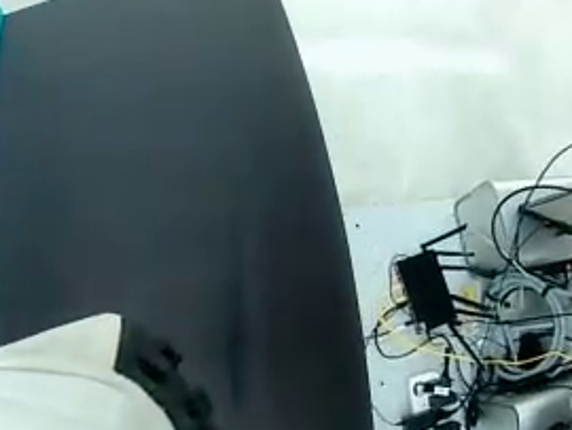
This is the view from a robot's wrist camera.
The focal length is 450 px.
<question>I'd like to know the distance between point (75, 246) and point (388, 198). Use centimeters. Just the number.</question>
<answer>104.2</answer>
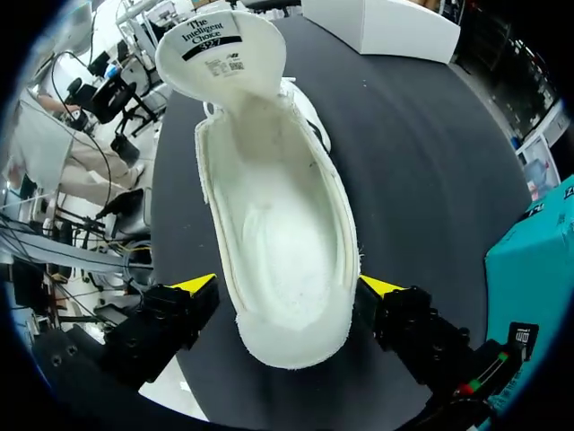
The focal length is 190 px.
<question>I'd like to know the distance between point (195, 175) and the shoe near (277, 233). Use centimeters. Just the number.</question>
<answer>13.8</answer>
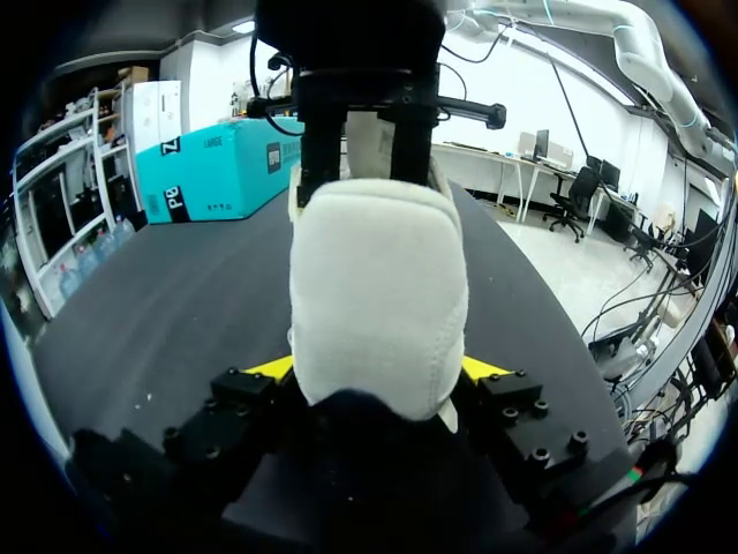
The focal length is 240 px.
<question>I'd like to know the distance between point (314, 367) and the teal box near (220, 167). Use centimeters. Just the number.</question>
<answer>35.5</answer>
